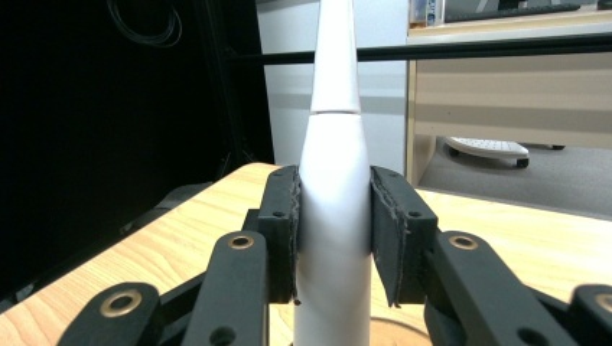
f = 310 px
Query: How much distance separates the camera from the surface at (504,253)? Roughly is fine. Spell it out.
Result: Eleven inches
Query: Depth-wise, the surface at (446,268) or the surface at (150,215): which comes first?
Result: The surface at (446,268)
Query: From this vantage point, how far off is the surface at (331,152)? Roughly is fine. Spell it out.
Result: Four inches
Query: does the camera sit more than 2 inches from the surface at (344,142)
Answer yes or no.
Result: Yes
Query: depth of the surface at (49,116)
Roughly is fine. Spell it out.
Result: Thirty-eight inches
